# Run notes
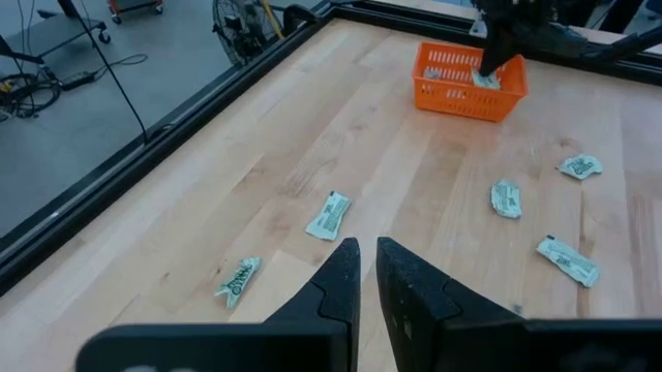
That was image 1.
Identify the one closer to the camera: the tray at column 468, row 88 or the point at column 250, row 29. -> the tray at column 468, row 88
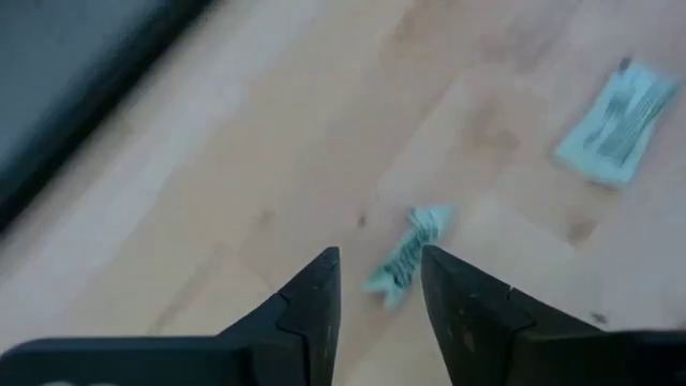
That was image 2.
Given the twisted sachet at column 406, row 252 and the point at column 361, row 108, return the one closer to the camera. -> the twisted sachet at column 406, row 252
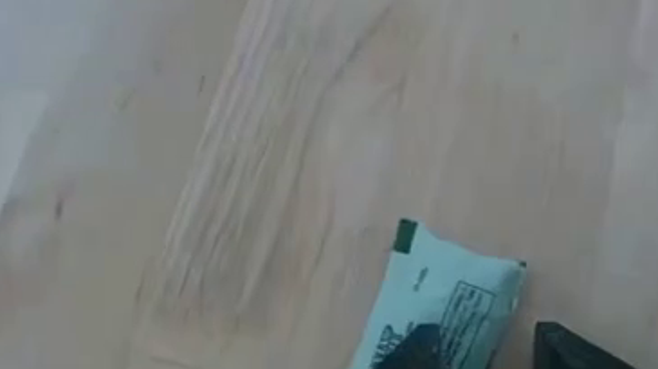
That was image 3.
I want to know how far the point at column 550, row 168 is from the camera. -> approx. 10.8 centimeters
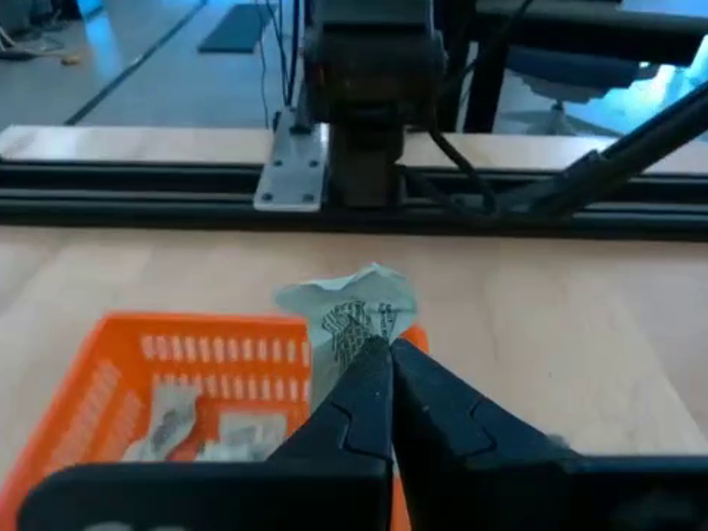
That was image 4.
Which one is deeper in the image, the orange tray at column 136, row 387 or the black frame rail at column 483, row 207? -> the black frame rail
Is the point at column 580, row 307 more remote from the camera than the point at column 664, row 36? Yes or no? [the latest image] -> no
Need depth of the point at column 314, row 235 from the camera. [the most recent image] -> approx. 35.8 centimeters
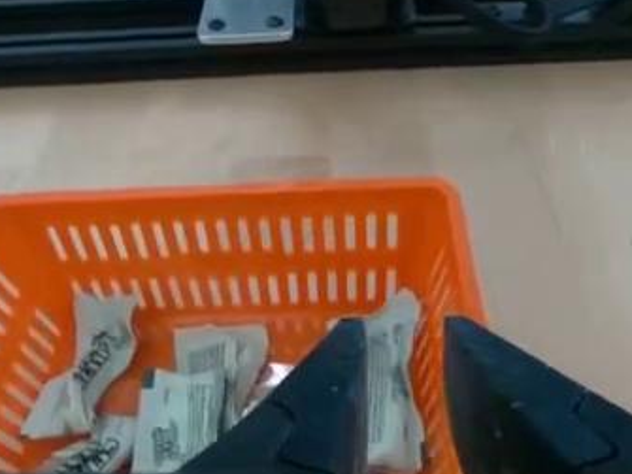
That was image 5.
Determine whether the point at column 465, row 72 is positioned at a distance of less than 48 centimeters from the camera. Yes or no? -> yes
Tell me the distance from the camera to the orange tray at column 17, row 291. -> approx. 20.2 centimeters
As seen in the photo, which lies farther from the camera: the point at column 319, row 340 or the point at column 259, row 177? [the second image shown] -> the point at column 259, row 177
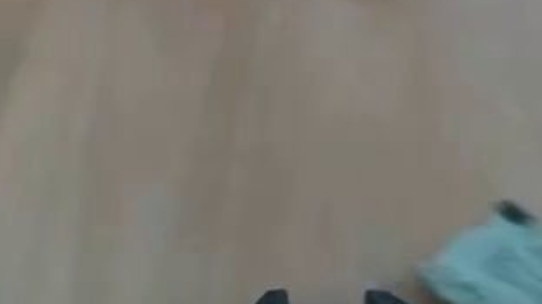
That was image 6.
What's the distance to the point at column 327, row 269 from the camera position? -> approx. 12.0 centimeters
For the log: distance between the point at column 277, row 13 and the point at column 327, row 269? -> approx. 7.6 centimeters
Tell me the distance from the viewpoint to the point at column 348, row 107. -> approx. 14.5 centimeters
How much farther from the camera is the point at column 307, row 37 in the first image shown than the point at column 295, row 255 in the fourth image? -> 30.9 centimeters
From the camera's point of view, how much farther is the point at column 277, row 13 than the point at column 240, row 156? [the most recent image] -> approx. 2.6 centimeters
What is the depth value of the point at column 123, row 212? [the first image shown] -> approx. 38.0 centimeters
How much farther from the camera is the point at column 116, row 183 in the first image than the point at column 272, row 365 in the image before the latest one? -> 17.5 centimeters
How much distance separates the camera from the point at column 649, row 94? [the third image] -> approx. 10.7 centimeters
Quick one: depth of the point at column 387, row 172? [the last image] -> approx. 13.5 centimeters
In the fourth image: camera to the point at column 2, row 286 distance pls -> approx. 30.9 centimeters
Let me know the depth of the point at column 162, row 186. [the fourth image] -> approx. 39.5 centimeters
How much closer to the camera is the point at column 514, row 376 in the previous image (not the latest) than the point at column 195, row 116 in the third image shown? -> 6.1 centimeters
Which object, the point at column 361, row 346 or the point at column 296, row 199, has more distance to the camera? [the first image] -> the point at column 296, row 199
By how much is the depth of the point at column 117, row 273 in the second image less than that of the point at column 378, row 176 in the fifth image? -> 8.6 centimeters
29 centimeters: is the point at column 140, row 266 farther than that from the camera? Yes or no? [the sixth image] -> no
